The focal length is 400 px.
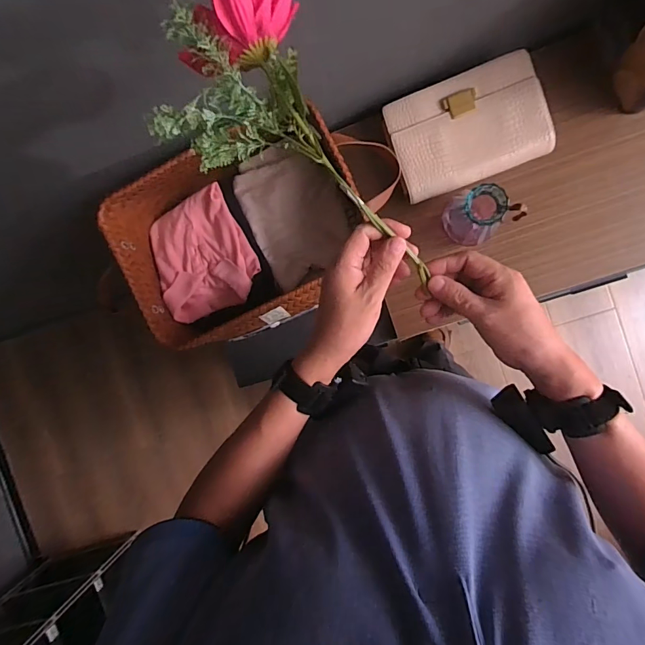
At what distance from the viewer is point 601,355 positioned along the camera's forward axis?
133.8 cm

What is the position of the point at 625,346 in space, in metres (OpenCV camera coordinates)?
(0.999, 0.079, 1.318)

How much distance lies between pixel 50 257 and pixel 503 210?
4.211ft

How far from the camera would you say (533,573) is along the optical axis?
9.23 inches

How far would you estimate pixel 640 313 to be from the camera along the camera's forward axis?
130.2 cm

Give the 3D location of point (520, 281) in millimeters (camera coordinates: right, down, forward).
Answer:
(178, -37, 359)

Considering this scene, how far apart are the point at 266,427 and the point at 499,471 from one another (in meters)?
0.205

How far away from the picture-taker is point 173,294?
0.722 metres

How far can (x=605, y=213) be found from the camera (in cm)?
69.0

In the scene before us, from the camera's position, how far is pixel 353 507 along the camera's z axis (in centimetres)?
29.4

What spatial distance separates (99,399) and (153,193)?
1151 mm

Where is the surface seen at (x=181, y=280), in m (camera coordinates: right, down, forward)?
(-0.257, -0.076, 0.730)

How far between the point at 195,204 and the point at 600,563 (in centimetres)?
72.2

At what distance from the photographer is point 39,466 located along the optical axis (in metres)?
1.499

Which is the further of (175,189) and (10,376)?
(10,376)

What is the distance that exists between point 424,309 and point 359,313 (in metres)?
0.085

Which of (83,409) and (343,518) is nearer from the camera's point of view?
(343,518)

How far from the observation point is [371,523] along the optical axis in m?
0.276

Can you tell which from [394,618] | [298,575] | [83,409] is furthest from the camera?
[83,409]

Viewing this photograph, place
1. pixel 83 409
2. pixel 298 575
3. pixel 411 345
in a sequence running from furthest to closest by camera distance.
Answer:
pixel 83 409
pixel 411 345
pixel 298 575

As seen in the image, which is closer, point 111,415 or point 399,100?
point 399,100

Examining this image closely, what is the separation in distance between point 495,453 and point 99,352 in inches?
59.36

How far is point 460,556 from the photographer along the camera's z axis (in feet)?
0.802
